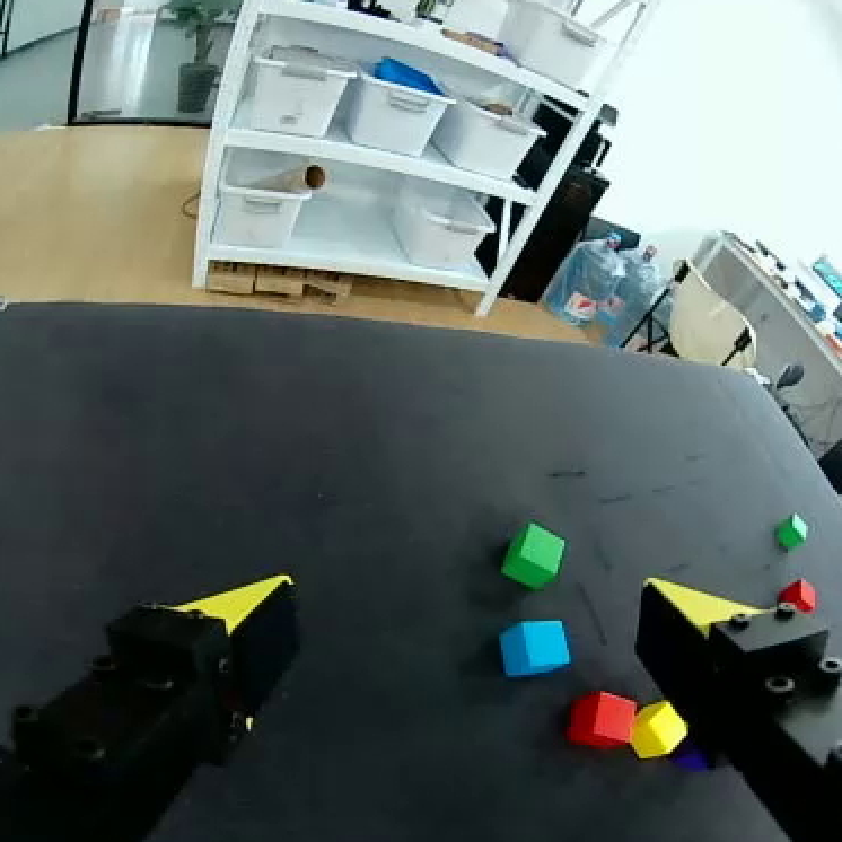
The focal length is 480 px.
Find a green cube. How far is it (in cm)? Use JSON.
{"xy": [536, 556], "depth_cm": 30.4}
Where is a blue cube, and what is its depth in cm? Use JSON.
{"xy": [536, 646], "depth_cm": 25.7}
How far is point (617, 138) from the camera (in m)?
2.009
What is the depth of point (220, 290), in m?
1.417
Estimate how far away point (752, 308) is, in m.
2.916
